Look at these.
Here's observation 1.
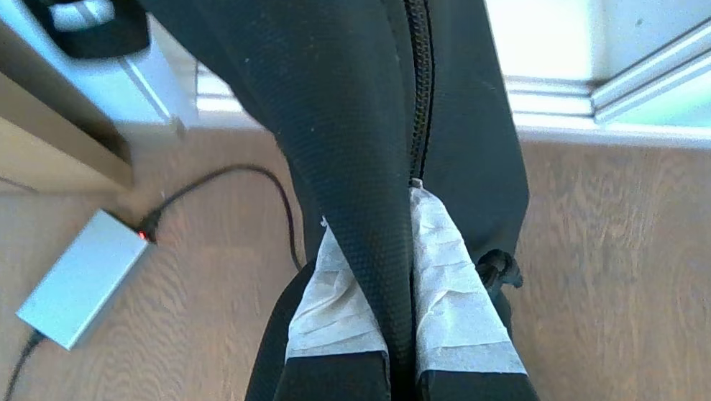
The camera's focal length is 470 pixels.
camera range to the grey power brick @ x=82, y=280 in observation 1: 0.747 m
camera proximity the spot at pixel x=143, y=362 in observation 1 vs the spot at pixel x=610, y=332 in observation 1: The spot at pixel x=143, y=362 in observation 1
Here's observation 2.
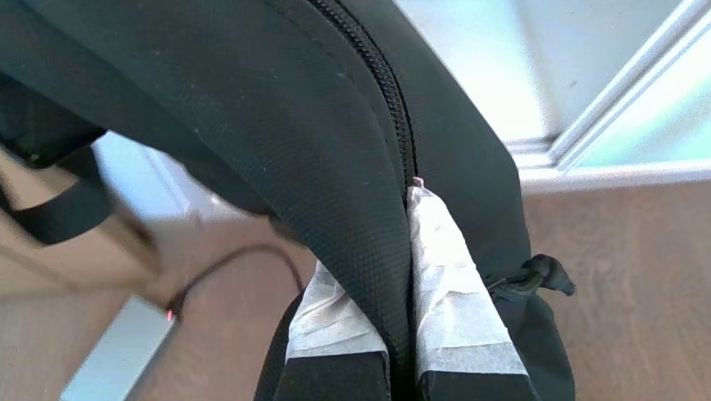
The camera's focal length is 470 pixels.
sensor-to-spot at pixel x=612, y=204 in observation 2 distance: 1.120 m
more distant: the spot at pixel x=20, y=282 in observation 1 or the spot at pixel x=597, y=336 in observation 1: The spot at pixel x=597, y=336 in observation 1
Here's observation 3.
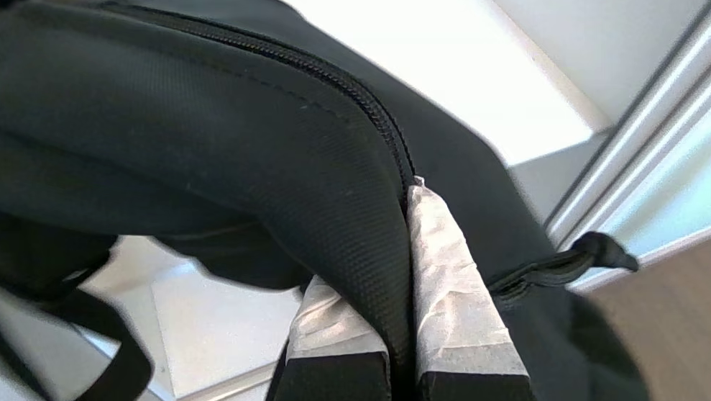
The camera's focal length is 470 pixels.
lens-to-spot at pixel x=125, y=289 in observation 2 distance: 0.941 m
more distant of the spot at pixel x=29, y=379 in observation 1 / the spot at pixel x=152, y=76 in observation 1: The spot at pixel x=29, y=379 in observation 1
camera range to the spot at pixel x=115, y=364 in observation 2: 0.820 m
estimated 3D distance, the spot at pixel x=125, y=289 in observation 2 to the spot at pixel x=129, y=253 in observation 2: 0.195 m
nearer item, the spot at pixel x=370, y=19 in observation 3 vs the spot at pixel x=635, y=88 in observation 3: The spot at pixel x=635, y=88 in observation 3
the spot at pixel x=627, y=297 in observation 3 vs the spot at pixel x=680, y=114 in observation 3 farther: The spot at pixel x=627, y=297 in observation 3
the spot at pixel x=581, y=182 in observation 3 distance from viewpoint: 0.780 m
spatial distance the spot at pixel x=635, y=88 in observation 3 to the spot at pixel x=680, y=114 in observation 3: 0.097 m
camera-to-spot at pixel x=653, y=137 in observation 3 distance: 0.643 m
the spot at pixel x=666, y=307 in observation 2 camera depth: 1.031 m
